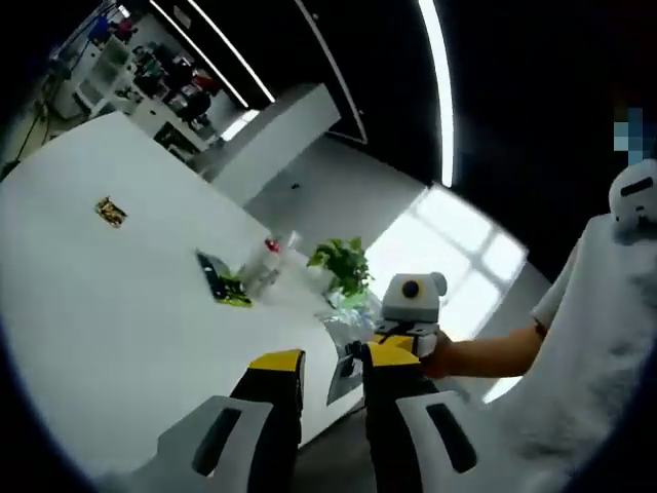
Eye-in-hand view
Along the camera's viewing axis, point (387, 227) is 2.84 metres out.
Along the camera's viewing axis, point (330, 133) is 3.96 metres out.
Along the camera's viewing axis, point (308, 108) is 2.64 metres out.
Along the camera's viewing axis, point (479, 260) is 2.25 metres out.
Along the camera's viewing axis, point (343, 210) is 3.15 metres out.
